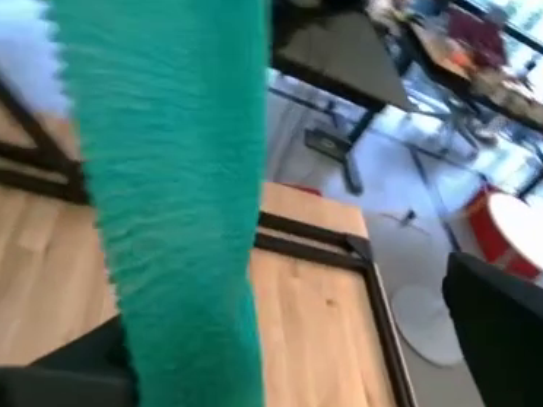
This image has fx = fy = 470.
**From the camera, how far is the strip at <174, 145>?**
About 6.5cm

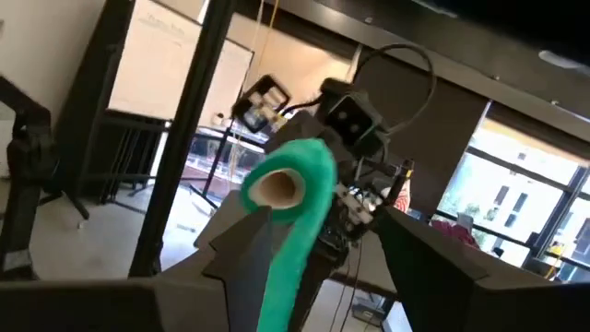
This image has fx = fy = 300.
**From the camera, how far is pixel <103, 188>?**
About 258.7cm

